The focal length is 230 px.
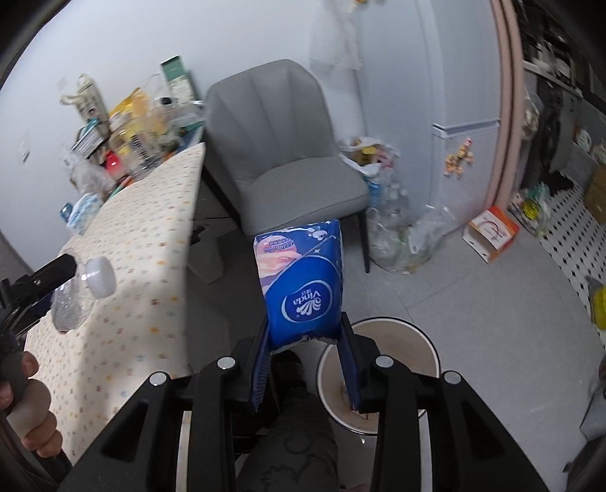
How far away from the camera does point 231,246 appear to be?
1.375 m

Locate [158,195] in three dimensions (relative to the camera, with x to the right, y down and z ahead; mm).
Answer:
(-281, -126, 379)

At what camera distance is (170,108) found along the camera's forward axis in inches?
18.27

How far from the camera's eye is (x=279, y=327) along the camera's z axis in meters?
0.104

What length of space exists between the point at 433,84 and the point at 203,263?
4.228 ft

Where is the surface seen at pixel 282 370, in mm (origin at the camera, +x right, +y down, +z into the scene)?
(-72, 390, 754)

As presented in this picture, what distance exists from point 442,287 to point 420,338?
1.925 ft

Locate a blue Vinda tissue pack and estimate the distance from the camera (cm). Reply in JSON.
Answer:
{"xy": [303, 281], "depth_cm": 11.2}

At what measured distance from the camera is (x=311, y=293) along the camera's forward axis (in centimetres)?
10.8

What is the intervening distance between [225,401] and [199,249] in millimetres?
1164

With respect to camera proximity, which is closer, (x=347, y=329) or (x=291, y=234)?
(x=347, y=329)

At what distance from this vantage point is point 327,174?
80.4cm

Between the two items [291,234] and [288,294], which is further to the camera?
[291,234]

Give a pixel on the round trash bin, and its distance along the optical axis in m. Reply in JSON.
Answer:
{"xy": [428, 341], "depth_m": 0.392}

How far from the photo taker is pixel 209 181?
98.1 cm

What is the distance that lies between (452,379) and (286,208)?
2.339ft

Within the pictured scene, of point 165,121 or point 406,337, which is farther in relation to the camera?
point 165,121

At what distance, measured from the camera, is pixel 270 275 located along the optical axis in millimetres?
120

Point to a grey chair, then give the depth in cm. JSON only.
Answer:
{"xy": [281, 144], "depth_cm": 89.5}

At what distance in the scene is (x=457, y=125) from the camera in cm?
58.0
